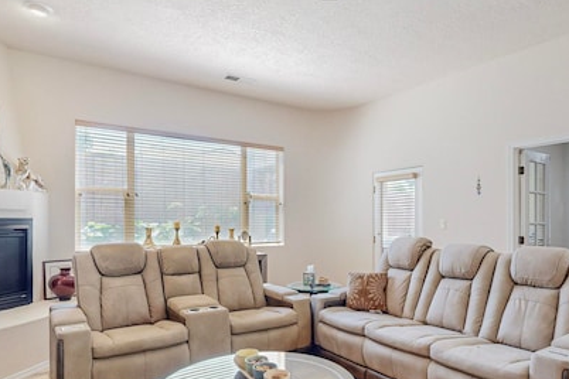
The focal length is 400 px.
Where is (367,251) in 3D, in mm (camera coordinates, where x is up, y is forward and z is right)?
(-907, 5719, 1166)

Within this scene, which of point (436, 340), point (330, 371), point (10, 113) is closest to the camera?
point (330, 371)

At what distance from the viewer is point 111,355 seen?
2.43 metres

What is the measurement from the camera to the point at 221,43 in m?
3.82

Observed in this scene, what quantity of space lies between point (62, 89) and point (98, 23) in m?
1.09

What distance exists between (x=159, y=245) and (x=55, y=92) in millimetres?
1965

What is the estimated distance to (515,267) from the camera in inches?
111

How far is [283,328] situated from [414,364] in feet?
3.72

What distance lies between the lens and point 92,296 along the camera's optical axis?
2906 millimetres

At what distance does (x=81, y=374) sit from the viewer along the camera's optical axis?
230 cm

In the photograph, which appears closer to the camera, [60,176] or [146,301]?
[146,301]

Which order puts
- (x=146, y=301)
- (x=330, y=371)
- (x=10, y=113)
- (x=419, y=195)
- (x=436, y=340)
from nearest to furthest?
(x=330, y=371) → (x=436, y=340) → (x=146, y=301) → (x=10, y=113) → (x=419, y=195)

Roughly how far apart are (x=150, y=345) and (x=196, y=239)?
2355 millimetres

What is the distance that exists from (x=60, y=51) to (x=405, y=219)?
445 centimetres

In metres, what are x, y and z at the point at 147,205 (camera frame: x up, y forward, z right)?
(-0.21, 4.57, -1.63)

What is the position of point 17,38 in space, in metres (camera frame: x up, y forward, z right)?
(1.39, 3.64, -2.49)

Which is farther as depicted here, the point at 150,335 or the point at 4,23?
the point at 4,23

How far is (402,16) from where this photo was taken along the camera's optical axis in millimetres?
3484

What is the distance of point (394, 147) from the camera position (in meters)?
5.48

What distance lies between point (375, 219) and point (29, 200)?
13.9 feet

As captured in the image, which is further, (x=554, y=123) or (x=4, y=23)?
(x=554, y=123)

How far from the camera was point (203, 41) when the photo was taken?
3772 mm

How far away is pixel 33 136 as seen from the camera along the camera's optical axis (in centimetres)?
388
